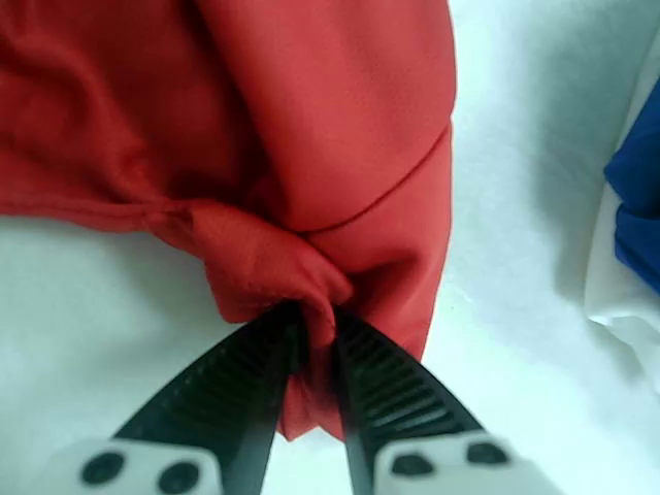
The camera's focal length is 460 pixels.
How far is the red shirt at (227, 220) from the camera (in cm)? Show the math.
Actual size ~ 10.0 cm
Opposite edges: (61, 220), (450, 220)
Apparent size = 450 - 61 = 389 px
Distance = focal length * actual size / apparent size = 460 * 10.0 / 389 = 11.8 cm
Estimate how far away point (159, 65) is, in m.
0.114
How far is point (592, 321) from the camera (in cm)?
16.0
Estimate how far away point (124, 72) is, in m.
0.114
